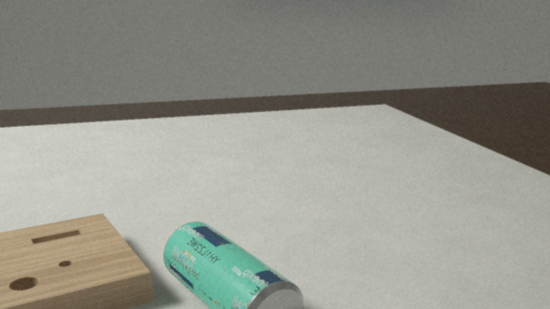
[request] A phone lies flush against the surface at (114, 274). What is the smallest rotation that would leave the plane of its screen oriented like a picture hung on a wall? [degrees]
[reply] 90°
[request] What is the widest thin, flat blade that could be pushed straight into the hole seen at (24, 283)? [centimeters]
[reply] 2.1 cm
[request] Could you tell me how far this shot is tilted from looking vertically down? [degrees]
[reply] 73°
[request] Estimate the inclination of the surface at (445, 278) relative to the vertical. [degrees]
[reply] 90°
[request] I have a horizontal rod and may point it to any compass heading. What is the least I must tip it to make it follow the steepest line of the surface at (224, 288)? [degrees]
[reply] 57°
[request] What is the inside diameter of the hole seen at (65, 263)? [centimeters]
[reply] 1.1 cm
